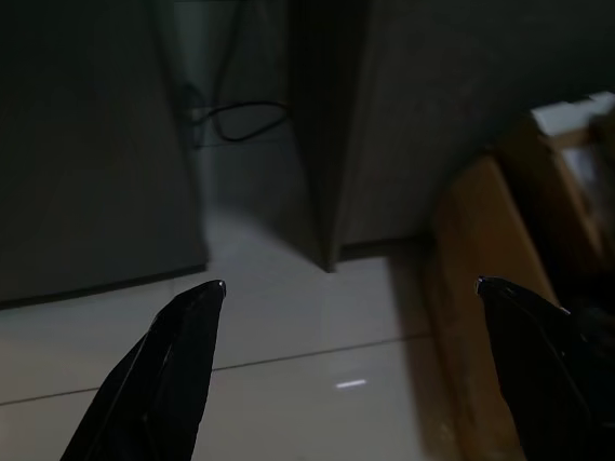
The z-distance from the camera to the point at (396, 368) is 85.8 centimeters.
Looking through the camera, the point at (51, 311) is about 88.6 centimeters away.
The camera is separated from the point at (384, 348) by 87.9 centimeters.
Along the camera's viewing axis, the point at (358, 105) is 54.2 centimeters out.
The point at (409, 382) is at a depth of 84.5 centimeters.
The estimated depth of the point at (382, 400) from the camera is 82.5 centimeters.
